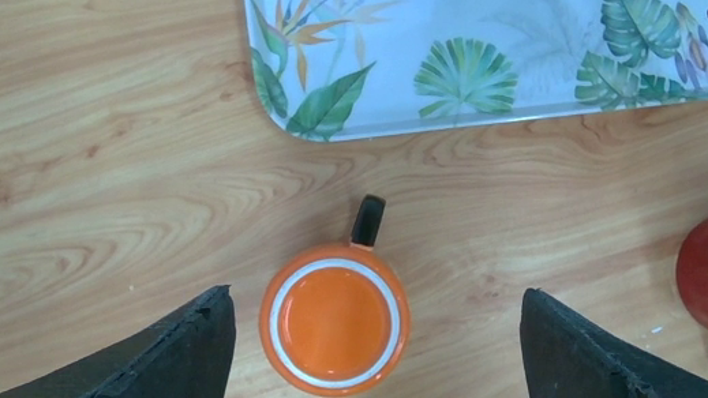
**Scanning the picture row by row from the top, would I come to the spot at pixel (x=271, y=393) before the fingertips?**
No.

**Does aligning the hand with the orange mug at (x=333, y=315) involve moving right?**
No.

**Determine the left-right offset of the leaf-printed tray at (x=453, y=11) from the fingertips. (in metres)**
Should be 0.050 m right.

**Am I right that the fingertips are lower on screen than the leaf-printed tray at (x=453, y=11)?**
Yes.

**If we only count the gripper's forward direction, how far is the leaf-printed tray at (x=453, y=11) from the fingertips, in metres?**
Looks like 0.294 m.

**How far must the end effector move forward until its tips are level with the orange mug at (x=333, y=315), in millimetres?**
84 mm forward.

